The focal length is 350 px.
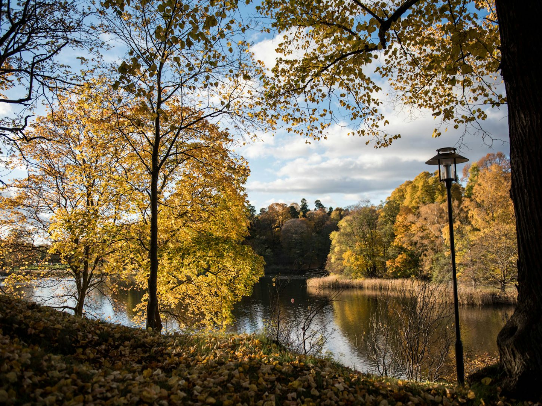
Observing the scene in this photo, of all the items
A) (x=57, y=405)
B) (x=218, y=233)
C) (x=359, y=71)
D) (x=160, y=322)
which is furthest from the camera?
(x=218, y=233)

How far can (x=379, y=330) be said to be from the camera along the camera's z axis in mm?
13086

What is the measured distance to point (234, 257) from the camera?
1092 cm

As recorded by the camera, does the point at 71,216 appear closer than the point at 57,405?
No

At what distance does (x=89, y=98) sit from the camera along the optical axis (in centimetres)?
798

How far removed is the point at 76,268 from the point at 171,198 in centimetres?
419

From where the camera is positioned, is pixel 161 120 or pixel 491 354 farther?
pixel 491 354

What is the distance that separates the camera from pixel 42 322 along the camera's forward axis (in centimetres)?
464

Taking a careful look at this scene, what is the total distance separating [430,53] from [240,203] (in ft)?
22.9

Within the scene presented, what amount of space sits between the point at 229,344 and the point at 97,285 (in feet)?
42.0

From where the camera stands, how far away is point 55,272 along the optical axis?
1211 cm

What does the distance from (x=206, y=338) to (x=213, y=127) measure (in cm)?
580

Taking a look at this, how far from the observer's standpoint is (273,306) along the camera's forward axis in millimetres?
8556

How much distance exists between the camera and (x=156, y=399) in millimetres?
3007

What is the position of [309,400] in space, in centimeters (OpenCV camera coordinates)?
(38, 194, 341)

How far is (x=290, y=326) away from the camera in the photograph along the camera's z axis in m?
7.70

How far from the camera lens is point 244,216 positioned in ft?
40.3

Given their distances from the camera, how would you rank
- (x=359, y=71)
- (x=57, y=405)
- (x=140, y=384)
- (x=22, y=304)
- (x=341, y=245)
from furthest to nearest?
(x=341, y=245), (x=359, y=71), (x=22, y=304), (x=140, y=384), (x=57, y=405)

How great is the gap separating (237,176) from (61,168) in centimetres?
650

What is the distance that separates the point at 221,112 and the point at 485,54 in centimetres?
536

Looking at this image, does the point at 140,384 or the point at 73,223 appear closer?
the point at 140,384

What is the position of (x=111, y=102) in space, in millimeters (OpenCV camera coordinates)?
(-3598, -2257, 7732)

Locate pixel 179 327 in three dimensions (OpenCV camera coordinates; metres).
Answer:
(-2.86, 3.89, 10.79)
